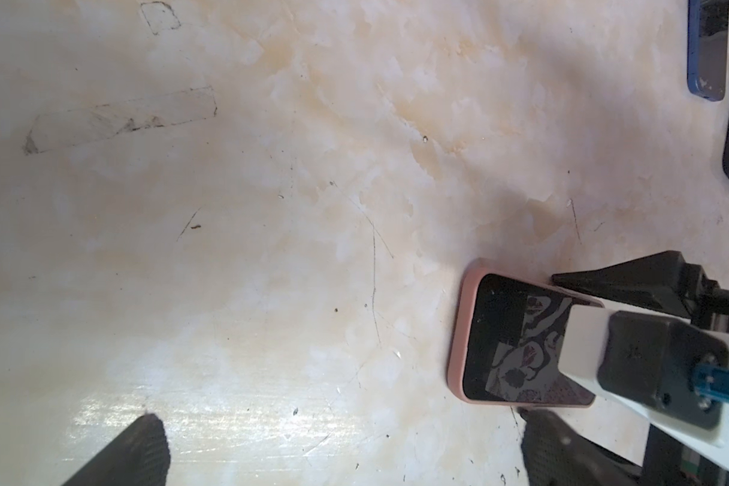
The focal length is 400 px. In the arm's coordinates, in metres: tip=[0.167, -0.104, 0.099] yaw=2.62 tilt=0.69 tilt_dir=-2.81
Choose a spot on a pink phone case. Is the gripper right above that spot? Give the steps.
Pink phone case: at (481, 266)
Going straight down, the gripper lands at: (235, 343)
Gap right in the picture ≈ 0.154 m
Gap up in the picture ≈ 0.024 m
Picture right, in the arm's axes = (cos(yaw), sin(yaw)) = (cos(2.62), sin(2.62)) = (-0.867, 0.498)
Picture up, in the arm's axes = (-sin(yaw), cos(yaw)) = (-0.498, -0.867)
Move = gap right * picture right + gap up * picture up = 0.154 * (-0.867, 0.498) + 0.024 * (-0.498, -0.867) = (-0.145, 0.056) m
Goal = tip + move = (0.167, -0.104) + (-0.145, 0.056) = (0.022, -0.048) m
Length of the move = sqrt((-0.145)^2 + 0.056^2) = 0.155 m
Lined up (within 0.02 m)? 0.155 >= 0.02, so no
